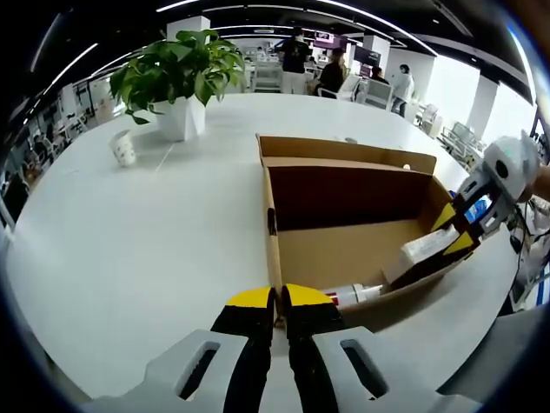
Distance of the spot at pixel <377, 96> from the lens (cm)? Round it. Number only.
228

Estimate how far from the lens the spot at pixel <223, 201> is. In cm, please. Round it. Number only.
29

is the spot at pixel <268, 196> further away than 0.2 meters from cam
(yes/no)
No

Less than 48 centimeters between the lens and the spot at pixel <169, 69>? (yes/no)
Yes

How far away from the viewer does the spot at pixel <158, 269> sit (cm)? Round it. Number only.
20

